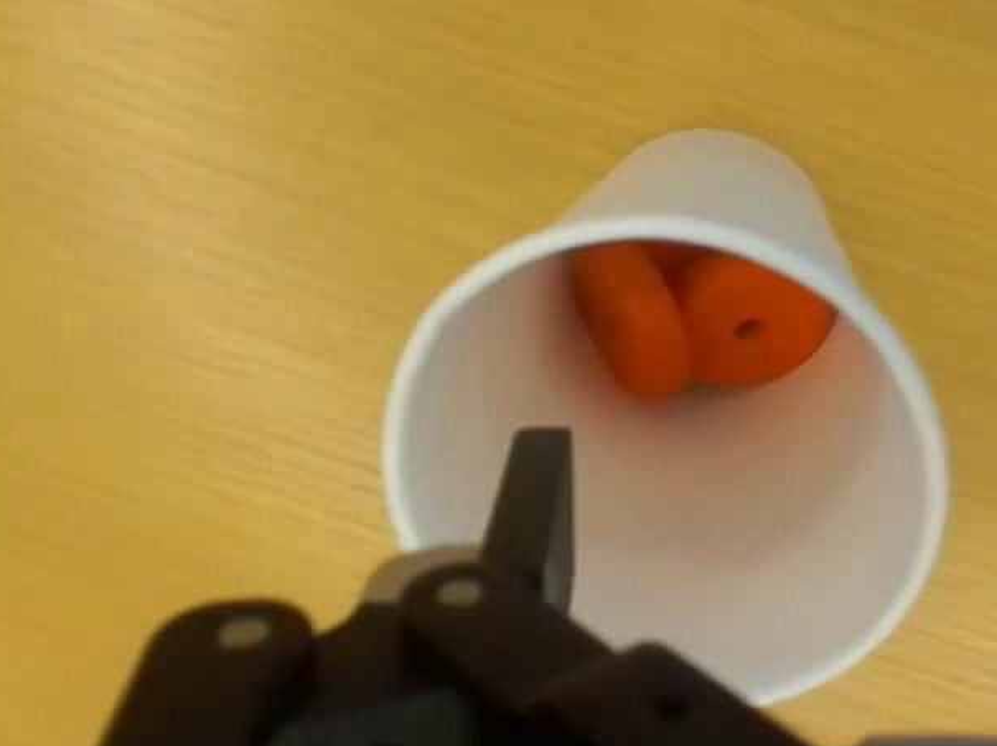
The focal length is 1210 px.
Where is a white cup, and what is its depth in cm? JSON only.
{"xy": [748, 531], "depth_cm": 23.6}
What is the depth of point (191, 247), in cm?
29.9
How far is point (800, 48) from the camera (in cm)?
26.7
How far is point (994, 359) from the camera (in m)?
0.292
